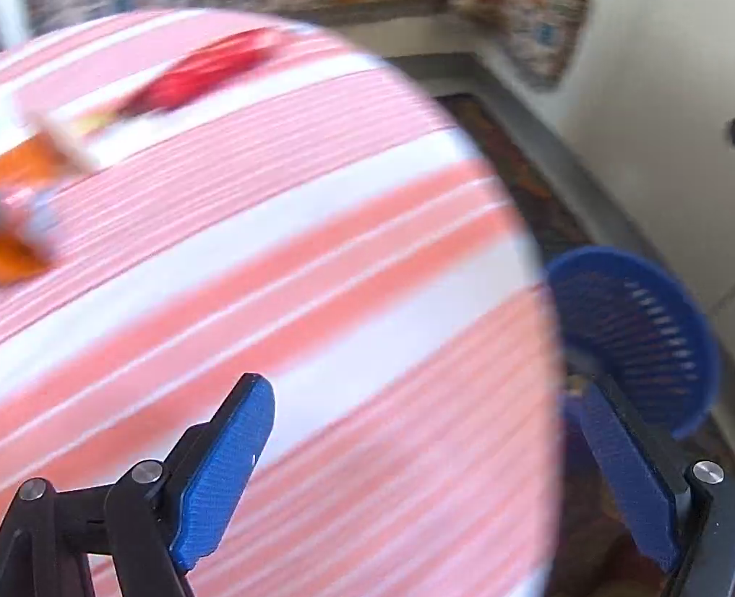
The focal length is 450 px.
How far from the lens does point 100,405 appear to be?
151mm

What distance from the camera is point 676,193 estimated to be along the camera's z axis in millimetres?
597

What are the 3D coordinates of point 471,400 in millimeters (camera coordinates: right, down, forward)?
(39, 40, 164)

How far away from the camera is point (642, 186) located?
0.663 meters

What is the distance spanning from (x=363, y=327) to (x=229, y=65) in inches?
8.16

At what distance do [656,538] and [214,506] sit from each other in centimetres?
8.4

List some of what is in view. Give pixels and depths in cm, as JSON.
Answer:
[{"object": "blue basket", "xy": [637, 330], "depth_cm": 52.6}, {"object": "white scrap", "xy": [61, 129], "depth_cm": 24.3}, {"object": "round table", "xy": [283, 330], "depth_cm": 17.6}, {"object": "red wrapper", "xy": [205, 74], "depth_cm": 25.0}]

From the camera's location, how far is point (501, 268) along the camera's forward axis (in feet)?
0.656

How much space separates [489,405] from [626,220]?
2.413 ft

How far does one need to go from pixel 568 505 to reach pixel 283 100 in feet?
2.035

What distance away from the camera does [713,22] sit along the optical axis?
1.316 ft

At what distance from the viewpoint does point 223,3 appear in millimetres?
713

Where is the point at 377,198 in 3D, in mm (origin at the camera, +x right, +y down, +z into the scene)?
(5, -50, 218)

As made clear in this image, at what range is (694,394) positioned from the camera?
0.402 m

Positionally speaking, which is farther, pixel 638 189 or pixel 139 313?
pixel 638 189

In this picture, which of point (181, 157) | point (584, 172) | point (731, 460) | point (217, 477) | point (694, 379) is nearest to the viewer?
point (217, 477)

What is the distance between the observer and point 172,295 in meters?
0.180

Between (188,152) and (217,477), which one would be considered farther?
(188,152)
